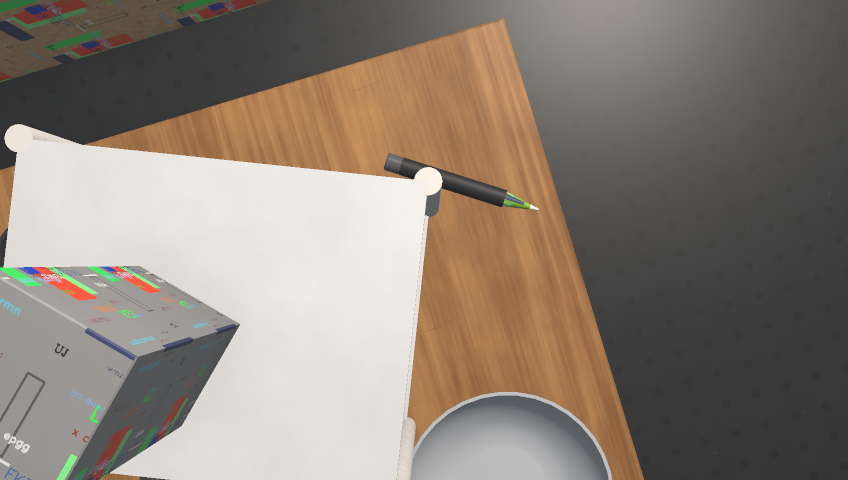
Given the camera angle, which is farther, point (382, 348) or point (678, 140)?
point (678, 140)

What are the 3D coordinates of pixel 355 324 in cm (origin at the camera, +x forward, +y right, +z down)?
(58.9, -4.3, 5.2)

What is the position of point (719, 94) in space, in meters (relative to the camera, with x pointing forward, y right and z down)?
(1.533, 0.478, -0.235)

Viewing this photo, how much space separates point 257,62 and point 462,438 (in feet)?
2.908

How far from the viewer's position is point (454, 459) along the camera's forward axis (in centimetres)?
85.6

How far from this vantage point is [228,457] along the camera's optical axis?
23.13 inches

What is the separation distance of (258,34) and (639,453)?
91.4 cm

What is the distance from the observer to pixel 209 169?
592mm

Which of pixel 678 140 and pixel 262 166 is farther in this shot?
pixel 678 140

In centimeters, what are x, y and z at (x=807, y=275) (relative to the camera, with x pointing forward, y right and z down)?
(152.5, 61.7, 5.7)

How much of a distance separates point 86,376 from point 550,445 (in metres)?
0.547

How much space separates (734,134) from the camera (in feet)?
5.025

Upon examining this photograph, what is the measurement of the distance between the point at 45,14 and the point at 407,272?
37.39 inches

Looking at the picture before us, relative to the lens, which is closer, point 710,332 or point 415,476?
point 415,476

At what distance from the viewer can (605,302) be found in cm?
152.7

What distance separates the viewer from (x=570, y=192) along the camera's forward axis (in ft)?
5.026

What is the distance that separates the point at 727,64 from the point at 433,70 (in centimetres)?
83.0

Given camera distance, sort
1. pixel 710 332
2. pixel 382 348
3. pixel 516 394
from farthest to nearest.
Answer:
pixel 710 332 > pixel 516 394 > pixel 382 348

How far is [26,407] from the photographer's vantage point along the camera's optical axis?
0.384 metres

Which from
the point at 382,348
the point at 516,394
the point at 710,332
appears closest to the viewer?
the point at 382,348

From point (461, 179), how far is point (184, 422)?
362 millimetres

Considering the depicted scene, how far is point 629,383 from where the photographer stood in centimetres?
152.4

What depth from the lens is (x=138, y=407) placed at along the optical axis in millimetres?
438
